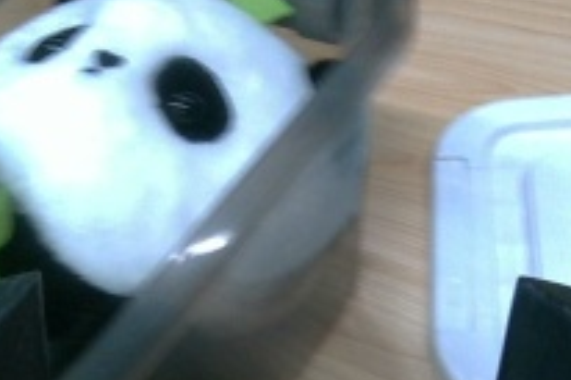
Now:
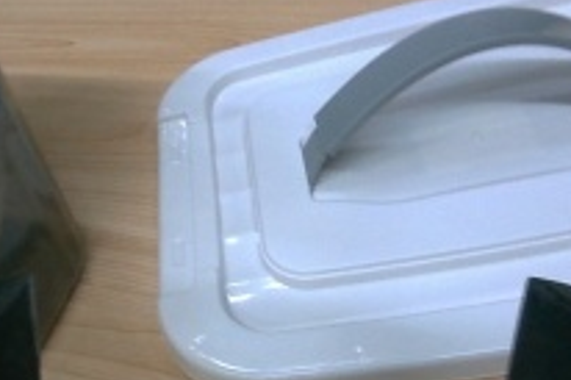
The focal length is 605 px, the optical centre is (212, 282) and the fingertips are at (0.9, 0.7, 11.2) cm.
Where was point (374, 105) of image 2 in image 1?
out of view
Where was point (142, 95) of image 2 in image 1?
[414, 127]
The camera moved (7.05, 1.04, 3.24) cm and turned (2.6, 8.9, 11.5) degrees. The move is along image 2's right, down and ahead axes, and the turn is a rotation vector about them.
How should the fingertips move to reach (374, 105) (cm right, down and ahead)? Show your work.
In image 1: out of view, so can't triangulate
Depth by eye ≈ 19.6 cm
Right of the camera = (x − centre x) × depth / focal length = (374 − 212) × 19.6 / 605 = 5.2 cm
Down from the camera = (y − centre y) × depth / focal length = (105 − 282) × 19.6 / 605 = -5.7 cm
Offset = (right, down, depth) − fingertips = (5.2, -5.7, 19.6) − (0.9, 0.7, 11.2) = (4.3, -6.4, 8.4) cm
Between the fingers? no
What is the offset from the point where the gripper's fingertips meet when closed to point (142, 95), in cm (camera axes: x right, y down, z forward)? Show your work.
In image 1: (414, 127)
Lens distortion: small
Without the rotation = (414, 127) rotated by (-2.6, -8.9, -11.5) degrees = (283, 134)
Disparity in x = 283 − 142 = 141 px
Pixels from centre = 283 − 212 = 71 px
Depth = (focal length × move right − pixels from centre × move ahead) / disparity = (605 × 7.05 − 71 × 3.24) / 141 = (4265.25 − 230.04) / 141 = 4035.21 / 141 = 28.6 cm
Right of the camera = (x − centre x) × depth / focal length = (142 − 212) × 28.6 / 605 = -3.3 cm
Down from the camera = (y − centre y) × depth / focal length = (95 − 282) × 28.6 / 605 = -8.8 cm
Offset = (right, down, depth) − fingertips = (-3.3, -8.8, 28.6) − (0.9, 0.7, 11.2) = (-4.2, -9.5, 17.4) cm
Between the fingers? no
